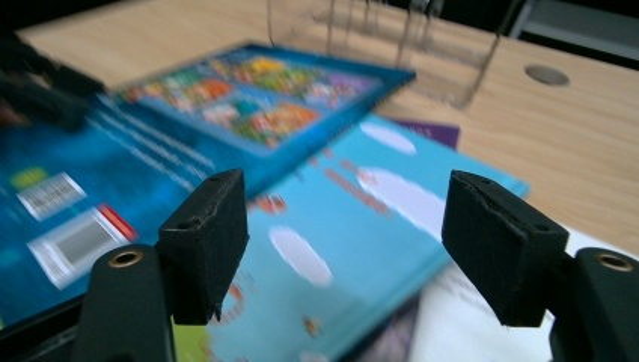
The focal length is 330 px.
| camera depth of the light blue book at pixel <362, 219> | 15.8 cm |
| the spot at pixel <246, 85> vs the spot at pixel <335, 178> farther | The spot at pixel <246, 85> |
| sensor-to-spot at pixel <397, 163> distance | 18.7 cm |
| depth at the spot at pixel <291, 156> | 19.9 cm |
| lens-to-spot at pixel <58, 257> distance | 15.6 cm |
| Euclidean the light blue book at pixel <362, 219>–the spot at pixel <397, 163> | 4.7 cm |
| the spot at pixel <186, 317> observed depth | 7.0 cm |
